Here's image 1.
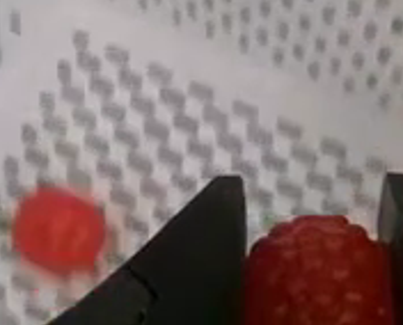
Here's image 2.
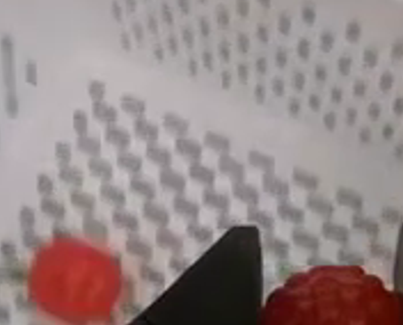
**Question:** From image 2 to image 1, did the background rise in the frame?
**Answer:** yes

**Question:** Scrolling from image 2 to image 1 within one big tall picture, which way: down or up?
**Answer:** down

